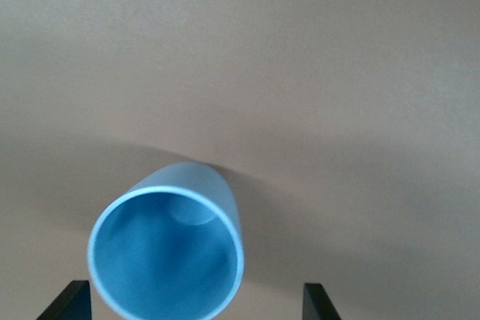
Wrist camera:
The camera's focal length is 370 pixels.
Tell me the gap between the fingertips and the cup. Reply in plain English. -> roughly 9.2 centimetres
